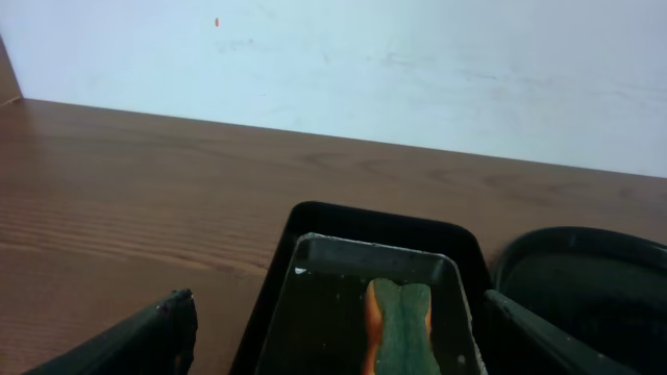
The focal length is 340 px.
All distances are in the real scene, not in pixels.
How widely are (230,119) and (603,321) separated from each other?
580 mm

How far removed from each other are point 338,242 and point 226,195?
15.7 cm

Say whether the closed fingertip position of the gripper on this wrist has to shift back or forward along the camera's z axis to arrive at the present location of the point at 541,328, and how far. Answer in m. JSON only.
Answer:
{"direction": "back", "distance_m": 0.026}

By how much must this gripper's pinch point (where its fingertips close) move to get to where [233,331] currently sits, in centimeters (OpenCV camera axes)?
(-7.9, 7.8, 16.7)

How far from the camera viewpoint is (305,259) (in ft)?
1.10

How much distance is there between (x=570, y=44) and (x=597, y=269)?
0.35 metres

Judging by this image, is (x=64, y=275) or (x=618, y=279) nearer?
(x=64, y=275)

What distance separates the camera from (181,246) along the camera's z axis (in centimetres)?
33.4

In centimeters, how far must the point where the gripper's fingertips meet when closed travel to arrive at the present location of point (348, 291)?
22.1

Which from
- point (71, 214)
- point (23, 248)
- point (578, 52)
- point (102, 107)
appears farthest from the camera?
point (102, 107)

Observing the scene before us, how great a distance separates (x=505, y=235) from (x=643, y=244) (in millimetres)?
158

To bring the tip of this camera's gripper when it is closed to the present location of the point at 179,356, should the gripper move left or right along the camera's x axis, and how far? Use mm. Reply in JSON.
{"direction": "left", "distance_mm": 40}

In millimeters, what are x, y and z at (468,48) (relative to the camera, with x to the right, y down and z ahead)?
(207, -218, 525)

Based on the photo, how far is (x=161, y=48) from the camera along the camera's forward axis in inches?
21.45

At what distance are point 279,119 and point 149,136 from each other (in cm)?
21.0

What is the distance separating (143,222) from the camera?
0.36m

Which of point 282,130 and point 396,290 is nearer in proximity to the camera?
point 396,290

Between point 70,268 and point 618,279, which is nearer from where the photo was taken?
point 70,268

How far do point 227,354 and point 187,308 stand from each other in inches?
7.17

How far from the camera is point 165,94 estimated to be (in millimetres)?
583

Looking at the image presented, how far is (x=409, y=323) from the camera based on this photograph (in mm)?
252

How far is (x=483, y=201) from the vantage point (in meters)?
0.48

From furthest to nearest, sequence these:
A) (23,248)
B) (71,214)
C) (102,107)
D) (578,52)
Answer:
(102,107) > (578,52) > (71,214) > (23,248)

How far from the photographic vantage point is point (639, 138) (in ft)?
1.94

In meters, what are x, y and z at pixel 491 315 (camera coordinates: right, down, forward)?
(0.040, 0.033, 0.086)

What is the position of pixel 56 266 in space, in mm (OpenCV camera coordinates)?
(-246, 69, 295)

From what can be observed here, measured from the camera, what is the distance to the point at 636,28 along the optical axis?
0.50 metres
